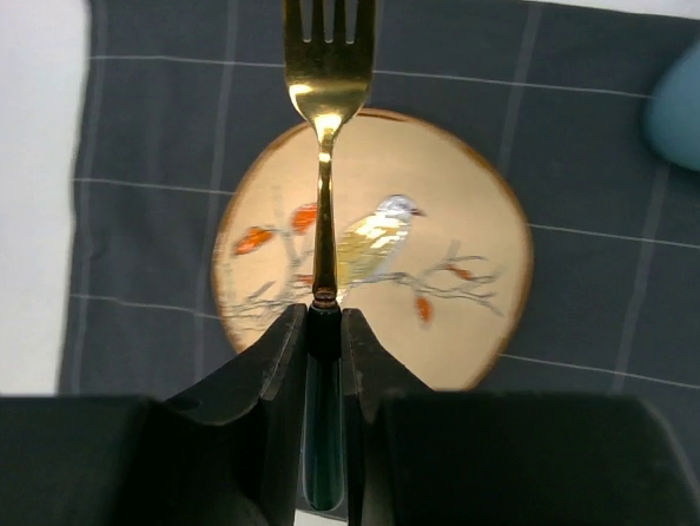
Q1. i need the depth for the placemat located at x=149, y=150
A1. 0.326 meters

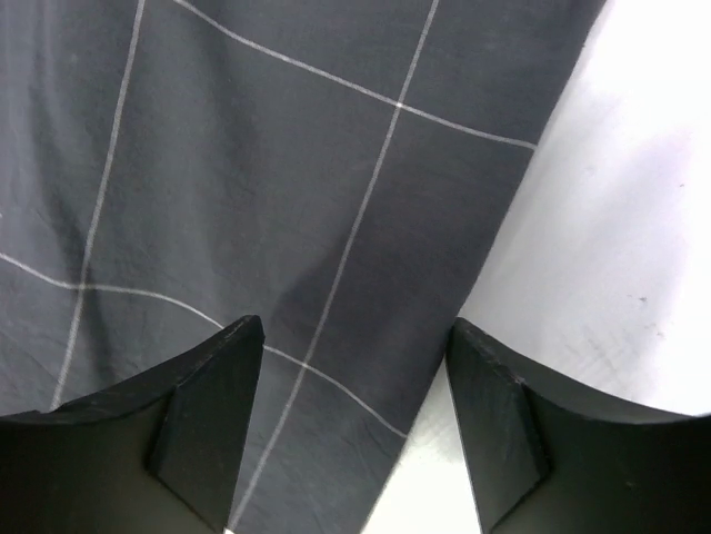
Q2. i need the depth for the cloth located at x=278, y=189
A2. 0.145 meters

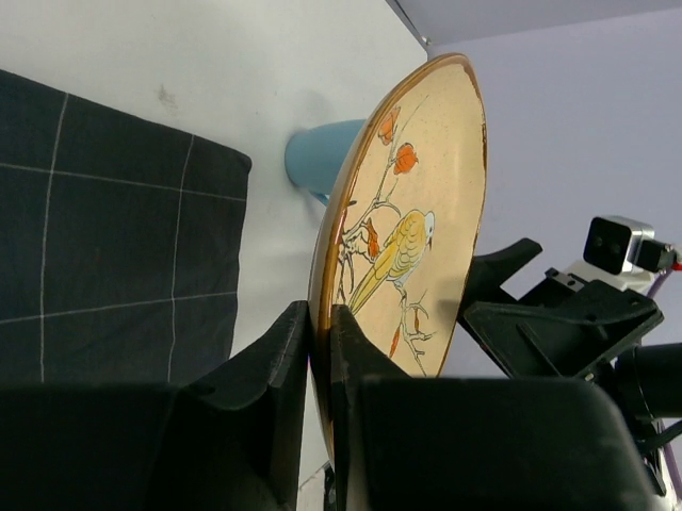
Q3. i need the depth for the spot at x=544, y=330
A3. 0.268 meters

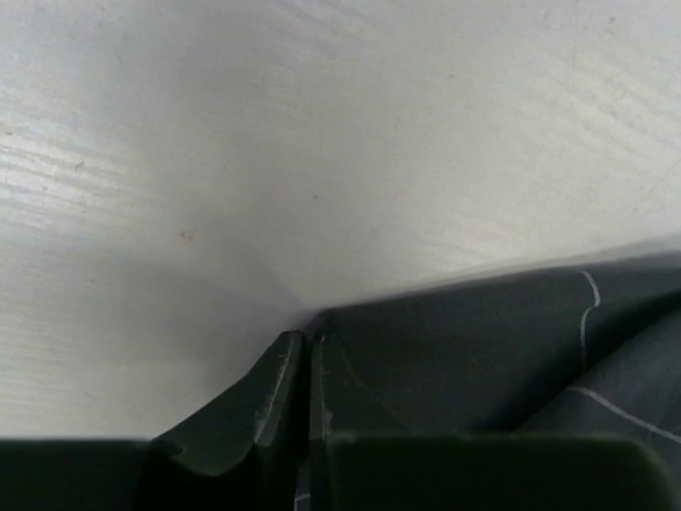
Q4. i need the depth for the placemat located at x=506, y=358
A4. 0.157 meters

